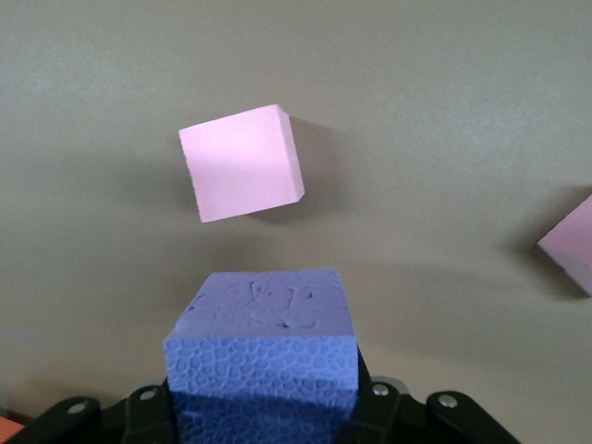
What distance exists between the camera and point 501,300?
27.2cm

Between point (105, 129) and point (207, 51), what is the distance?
0.335 ft

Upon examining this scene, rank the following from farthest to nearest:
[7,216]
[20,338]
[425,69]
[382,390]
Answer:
[20,338]
[7,216]
[425,69]
[382,390]

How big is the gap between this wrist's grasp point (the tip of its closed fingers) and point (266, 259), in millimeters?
128

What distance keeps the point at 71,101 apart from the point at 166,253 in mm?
141

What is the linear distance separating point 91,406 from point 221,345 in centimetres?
4.2

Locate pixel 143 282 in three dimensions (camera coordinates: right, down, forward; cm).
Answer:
(-13.1, 5.0, 30.2)

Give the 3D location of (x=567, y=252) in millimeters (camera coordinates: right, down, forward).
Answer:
(173, 18, 228)

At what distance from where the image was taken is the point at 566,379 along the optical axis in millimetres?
279

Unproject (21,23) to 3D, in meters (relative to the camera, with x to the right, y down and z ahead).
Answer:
(-0.211, -0.153, 0.272)

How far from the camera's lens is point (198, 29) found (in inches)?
10.18

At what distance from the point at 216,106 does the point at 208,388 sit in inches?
8.38

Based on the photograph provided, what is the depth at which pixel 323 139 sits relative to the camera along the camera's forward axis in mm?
264

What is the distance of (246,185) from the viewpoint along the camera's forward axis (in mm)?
217

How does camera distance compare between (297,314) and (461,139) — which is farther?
(461,139)

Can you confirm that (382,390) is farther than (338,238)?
No

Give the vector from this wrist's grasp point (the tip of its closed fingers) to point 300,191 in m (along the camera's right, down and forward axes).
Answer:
(0.012, -0.081, 0.074)

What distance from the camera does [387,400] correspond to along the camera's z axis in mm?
107

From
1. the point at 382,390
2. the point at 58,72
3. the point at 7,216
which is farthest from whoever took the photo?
the point at 7,216

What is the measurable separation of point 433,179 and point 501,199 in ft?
0.168

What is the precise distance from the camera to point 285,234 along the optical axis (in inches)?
11.07

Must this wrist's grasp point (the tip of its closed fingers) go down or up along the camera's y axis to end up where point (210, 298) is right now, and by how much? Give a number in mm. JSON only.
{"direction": "up", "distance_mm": 30}

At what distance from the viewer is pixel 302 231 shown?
27.9 centimetres

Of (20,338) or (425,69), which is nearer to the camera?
(425,69)

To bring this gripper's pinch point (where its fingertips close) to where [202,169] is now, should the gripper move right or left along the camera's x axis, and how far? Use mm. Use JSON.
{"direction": "left", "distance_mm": 48}

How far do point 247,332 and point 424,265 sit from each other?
197mm

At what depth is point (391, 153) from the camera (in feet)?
0.854
